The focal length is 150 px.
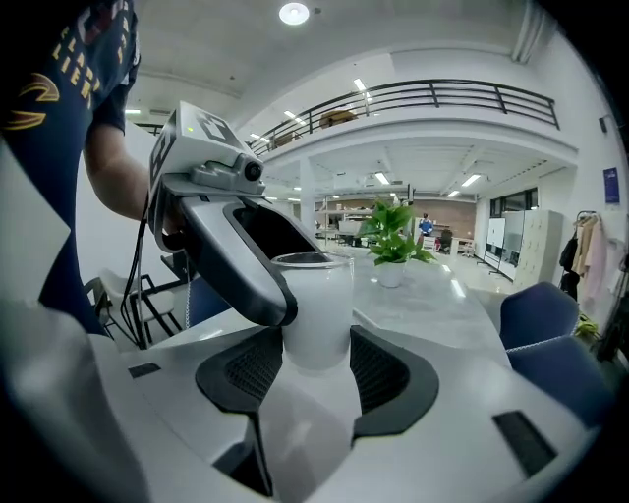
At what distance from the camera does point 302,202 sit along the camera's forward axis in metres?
3.306

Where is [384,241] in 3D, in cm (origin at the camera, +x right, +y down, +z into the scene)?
(24.8, -4.3, 50.0)

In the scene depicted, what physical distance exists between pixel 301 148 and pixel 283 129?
145.6 cm

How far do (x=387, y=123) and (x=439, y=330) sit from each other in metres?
2.967

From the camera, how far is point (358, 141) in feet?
7.440

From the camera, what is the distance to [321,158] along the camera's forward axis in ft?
10.094

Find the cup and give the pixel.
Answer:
[316,306]

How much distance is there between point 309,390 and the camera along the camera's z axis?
0.164 meters

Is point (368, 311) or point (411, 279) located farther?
point (411, 279)

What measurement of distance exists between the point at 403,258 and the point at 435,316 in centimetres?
22.3

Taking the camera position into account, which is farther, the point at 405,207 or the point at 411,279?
the point at 411,279

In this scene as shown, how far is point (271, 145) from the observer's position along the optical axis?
3.702 meters

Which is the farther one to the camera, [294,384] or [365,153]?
[365,153]

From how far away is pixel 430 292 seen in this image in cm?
45.3

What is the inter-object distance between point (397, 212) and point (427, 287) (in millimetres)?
332

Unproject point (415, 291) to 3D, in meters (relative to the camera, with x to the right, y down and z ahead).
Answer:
(0.364, 0.139, 0.474)

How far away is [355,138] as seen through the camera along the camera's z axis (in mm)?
2271

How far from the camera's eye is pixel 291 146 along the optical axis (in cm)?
298.6
